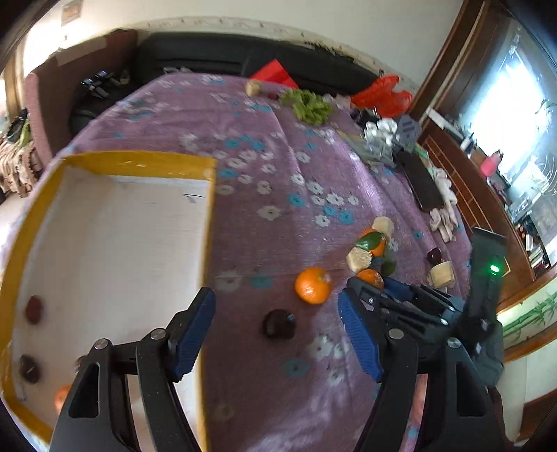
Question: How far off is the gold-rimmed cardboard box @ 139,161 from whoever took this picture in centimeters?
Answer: The depth is 20.4 centimeters.

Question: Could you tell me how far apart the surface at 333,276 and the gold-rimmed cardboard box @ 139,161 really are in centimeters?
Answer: Close to 26.1 centimeters.

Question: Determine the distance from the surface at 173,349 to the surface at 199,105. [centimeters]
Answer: Around 45.0 centimeters.

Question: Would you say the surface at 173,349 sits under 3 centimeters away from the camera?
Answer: Nope

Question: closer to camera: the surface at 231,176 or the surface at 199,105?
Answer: The closer one is the surface at 231,176.

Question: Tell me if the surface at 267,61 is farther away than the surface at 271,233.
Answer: Yep

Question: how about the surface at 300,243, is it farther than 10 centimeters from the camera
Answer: Yep

